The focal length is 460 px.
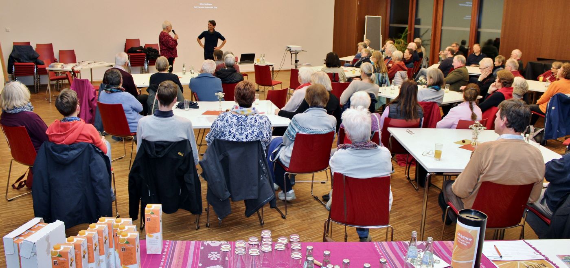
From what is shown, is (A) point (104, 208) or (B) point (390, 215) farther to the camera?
(B) point (390, 215)

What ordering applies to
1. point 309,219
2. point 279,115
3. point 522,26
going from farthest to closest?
point 522,26, point 279,115, point 309,219

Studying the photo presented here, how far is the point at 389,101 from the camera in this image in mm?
8258

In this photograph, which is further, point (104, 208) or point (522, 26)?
point (522, 26)

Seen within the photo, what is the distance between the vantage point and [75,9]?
37.1 feet

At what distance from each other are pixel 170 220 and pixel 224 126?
1.16 m

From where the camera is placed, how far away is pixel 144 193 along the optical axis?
3785mm

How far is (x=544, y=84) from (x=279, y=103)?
485cm

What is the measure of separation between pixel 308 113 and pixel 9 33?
9.55 m

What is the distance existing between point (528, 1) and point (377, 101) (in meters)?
5.98

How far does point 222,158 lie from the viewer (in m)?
3.82

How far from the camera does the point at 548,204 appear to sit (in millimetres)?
3279

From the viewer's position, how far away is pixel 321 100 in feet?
13.9

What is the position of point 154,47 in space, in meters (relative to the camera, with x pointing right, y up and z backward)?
(-3.46, 2.30, -12.27)

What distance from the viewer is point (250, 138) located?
3.79 m

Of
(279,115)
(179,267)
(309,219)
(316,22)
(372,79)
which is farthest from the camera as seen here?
(316,22)

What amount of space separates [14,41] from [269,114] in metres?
8.50

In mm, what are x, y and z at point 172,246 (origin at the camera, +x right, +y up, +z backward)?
(-563, -560, -2309)

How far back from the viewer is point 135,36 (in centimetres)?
1219

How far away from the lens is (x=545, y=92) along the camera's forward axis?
6977 mm

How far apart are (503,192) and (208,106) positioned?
3.66m

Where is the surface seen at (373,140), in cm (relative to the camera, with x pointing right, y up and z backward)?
(95, -7, -498)

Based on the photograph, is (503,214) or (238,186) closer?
(503,214)
